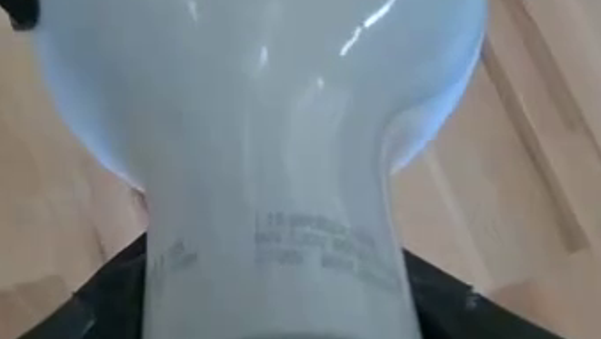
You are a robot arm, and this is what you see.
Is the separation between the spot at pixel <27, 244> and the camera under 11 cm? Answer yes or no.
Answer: No
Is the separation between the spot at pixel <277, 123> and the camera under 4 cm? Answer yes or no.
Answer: No
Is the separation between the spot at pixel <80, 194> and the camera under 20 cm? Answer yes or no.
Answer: No
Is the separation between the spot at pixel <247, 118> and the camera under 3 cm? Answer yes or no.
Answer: No
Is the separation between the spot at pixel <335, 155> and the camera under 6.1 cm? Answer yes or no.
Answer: No
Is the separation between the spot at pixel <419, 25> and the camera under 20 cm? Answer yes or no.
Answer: Yes
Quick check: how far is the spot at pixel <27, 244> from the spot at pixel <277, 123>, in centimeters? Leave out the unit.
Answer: 23.8
